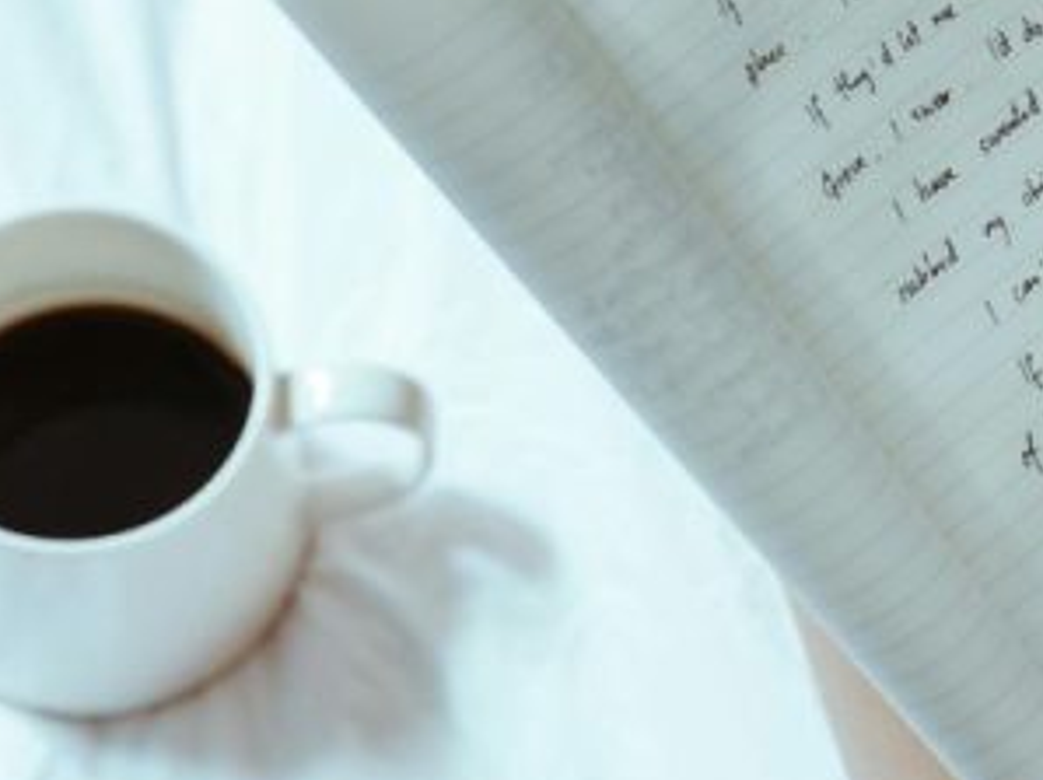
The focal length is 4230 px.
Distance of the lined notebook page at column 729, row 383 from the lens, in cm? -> The lined notebook page at column 729, row 383 sits about 70.6 centimeters away.
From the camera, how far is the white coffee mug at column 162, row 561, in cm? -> 88.6 centimeters from the camera.
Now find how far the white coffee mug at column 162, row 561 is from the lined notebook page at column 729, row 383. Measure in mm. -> Just about 217 millimeters.
